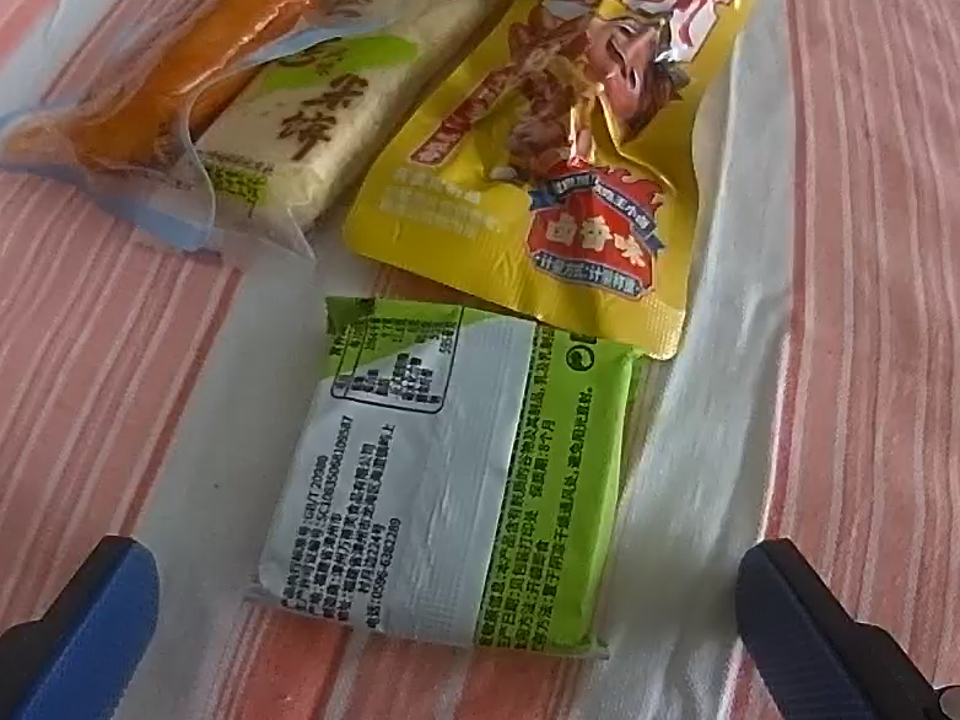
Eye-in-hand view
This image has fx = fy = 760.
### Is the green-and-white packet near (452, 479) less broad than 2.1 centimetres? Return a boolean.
false

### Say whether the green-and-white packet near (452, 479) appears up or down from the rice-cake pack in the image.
down

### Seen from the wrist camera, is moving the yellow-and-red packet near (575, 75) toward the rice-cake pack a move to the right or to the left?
left

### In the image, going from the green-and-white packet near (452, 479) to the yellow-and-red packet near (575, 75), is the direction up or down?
up

